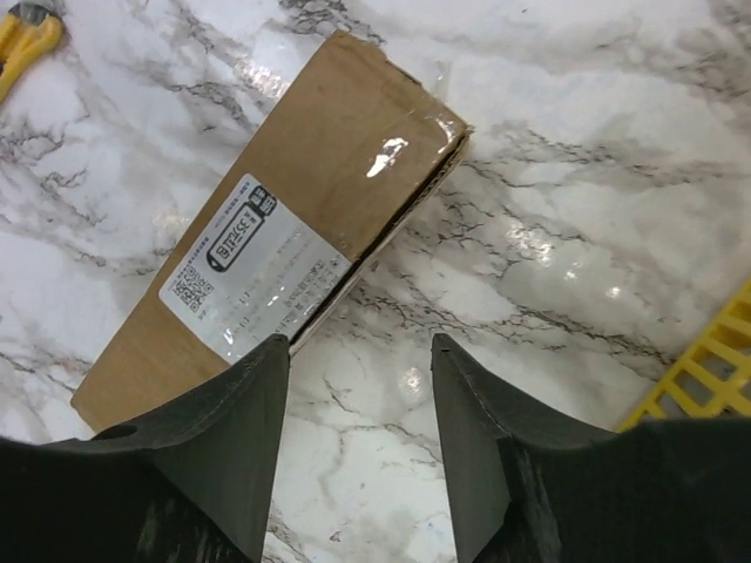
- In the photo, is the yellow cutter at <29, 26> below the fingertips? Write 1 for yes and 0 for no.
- 0
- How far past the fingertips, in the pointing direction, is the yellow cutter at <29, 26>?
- approx. 8.8 in
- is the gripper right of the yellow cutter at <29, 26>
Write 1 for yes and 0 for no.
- 1
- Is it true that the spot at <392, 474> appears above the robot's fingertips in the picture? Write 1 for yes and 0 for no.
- 0
